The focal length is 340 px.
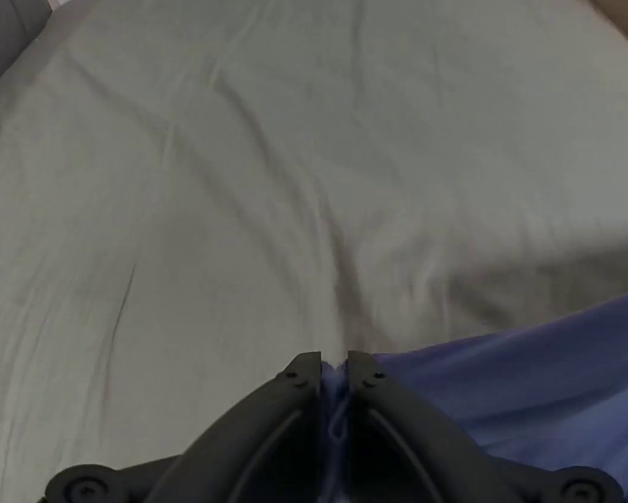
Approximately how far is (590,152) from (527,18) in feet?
1.11

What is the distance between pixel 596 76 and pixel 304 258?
0.53 m

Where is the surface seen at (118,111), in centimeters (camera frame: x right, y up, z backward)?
(-24.2, 16.2, -35.0)

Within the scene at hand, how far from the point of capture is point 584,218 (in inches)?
10.27

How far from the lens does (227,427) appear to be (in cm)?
7.4

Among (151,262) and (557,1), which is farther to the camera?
(557,1)

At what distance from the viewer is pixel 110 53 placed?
0.42 metres

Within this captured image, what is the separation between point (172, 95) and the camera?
1.164 ft

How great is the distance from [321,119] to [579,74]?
41.6 cm

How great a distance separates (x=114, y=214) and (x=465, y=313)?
1.025 ft

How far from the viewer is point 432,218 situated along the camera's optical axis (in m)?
0.27

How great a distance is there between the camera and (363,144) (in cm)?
30.7

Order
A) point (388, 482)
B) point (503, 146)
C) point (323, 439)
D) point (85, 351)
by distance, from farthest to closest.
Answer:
point (503, 146), point (85, 351), point (323, 439), point (388, 482)

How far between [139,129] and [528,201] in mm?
407

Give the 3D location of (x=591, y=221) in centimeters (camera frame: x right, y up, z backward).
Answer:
(26.8, 2.1, -25.9)

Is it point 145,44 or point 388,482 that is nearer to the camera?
point 388,482

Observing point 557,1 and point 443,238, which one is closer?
point 443,238

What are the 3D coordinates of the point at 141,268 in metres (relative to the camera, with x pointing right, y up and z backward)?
(-0.143, -0.017, -0.263)

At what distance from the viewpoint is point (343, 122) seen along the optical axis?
0.32 metres

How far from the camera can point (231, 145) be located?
0.31 m

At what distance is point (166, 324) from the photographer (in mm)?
244

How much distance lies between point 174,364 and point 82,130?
1.021 feet

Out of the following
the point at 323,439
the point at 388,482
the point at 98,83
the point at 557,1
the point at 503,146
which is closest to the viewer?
the point at 388,482
